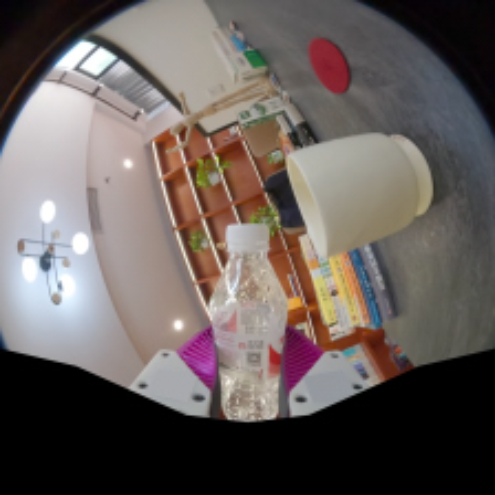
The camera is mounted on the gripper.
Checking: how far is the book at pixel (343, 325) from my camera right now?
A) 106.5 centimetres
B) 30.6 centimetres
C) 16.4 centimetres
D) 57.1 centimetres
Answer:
B
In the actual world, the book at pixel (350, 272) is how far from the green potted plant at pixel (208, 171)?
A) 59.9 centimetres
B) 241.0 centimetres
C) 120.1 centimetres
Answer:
B
